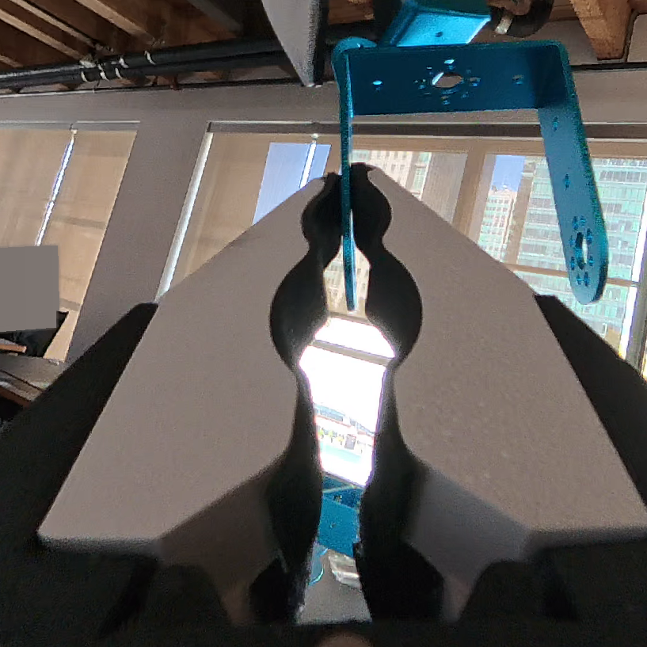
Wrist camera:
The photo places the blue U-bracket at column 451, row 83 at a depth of 157mm.
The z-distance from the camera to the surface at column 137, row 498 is 72mm.
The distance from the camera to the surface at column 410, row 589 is 339mm.
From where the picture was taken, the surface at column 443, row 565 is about 77mm away.
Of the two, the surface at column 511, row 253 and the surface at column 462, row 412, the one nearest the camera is the surface at column 462, row 412.
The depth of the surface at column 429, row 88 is 159mm.
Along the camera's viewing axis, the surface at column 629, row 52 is 3335mm out.
